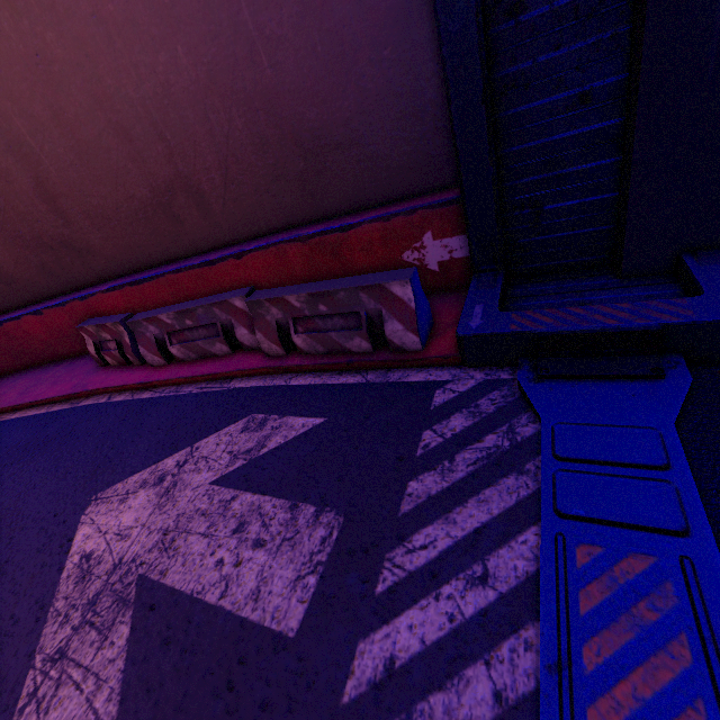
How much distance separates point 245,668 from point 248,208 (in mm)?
6083

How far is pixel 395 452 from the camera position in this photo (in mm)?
3385

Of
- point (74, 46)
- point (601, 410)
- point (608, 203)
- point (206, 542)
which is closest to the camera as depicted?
point (601, 410)

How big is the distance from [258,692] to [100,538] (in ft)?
8.22

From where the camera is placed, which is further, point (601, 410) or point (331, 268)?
point (331, 268)

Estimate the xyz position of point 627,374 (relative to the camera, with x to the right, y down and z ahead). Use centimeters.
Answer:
(227, 12, 306)

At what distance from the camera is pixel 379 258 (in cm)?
539

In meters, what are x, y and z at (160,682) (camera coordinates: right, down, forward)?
(-1.35, 2.17, 2.43)

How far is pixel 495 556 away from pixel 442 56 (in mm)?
4511

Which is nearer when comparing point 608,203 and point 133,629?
point 133,629

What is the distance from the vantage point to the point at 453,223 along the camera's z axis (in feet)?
15.6

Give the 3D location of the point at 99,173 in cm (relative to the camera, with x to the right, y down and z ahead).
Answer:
(-461, -329, 637)

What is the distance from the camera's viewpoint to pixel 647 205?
3.64m

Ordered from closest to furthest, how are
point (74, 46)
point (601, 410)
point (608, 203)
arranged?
point (601, 410)
point (608, 203)
point (74, 46)

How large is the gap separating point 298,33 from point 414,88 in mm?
1604

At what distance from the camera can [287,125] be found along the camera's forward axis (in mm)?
5191

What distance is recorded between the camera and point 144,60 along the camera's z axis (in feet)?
16.9

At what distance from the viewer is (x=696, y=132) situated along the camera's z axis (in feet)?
10.5

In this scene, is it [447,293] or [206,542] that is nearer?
[206,542]

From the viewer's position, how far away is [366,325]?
444cm

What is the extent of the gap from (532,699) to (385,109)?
5.78 metres

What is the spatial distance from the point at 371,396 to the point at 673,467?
104 inches

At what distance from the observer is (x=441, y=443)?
3303 mm
